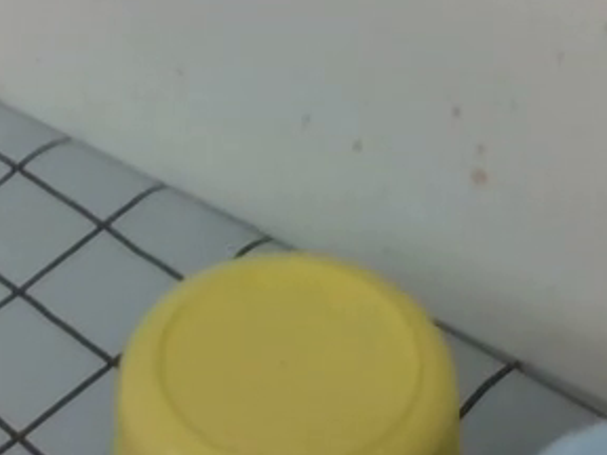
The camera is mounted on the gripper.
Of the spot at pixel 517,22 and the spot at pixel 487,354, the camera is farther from the spot at pixel 487,354.
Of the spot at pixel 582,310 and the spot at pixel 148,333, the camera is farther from the spot at pixel 582,310.
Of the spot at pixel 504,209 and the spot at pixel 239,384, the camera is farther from the spot at pixel 504,209.
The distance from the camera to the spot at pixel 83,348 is 417 mm.
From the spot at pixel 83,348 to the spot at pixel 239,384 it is 203 mm.
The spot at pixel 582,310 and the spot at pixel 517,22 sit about 96 mm from each other.
